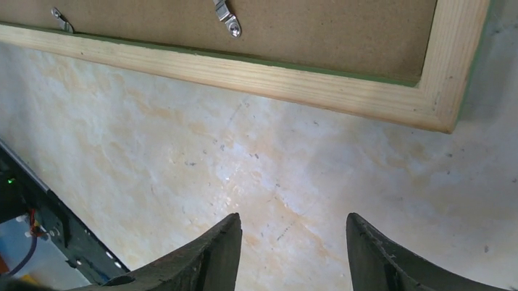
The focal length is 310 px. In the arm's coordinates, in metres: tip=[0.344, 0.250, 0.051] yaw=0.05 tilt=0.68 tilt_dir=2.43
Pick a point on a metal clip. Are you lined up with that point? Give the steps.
Metal clip: at (226, 16)
Going straight down, the gripper lands at: (327, 189)
Error right in the image ≈ -0.051 m
Error up in the image ≈ 0.089 m
Image right, in the arm's axes = (cos(yaw), sin(yaw)) = (cos(0.05), sin(0.05)) = (0.999, 0.050)
Image up, in the arm's axes = (-sin(yaw), cos(yaw)) = (-0.050, 0.999)
Move = error right × image right + error up × image up = -0.051 × (0.999, 0.050) + 0.089 × (-0.050, 0.999) = (-0.055, 0.086) m
New position = tip + move = (0.344, 0.250) + (-0.055, 0.086) = (0.289, 0.336) m
Distance to move = √((-0.055)² + 0.086²) = 0.102 m
Lined up (within 0.02 m)? 0.102 ≥ 0.02, so no
